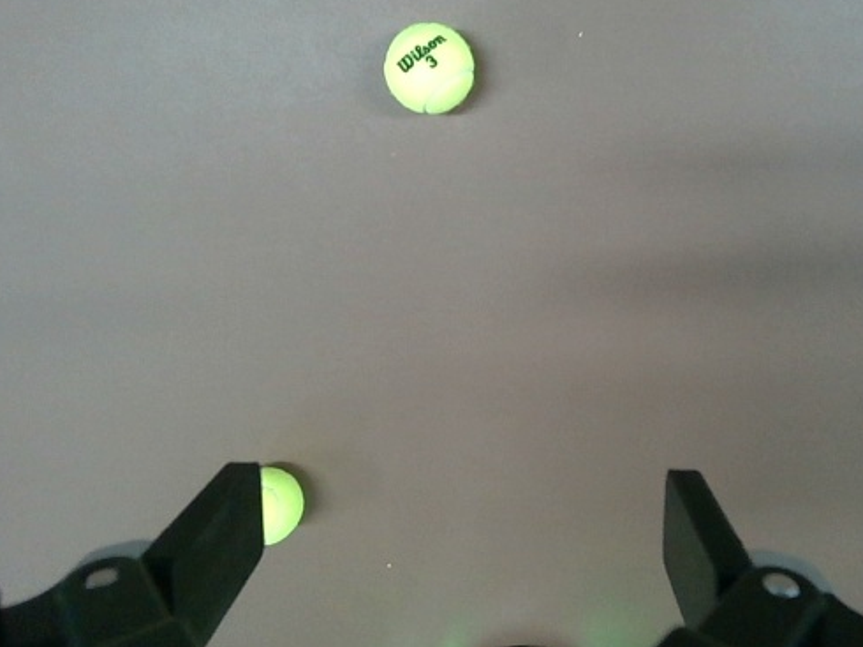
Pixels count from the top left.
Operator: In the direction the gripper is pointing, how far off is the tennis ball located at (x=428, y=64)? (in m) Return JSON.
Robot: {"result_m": 0.352}
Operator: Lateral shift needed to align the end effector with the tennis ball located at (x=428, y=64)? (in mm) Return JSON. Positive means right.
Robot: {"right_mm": -48}
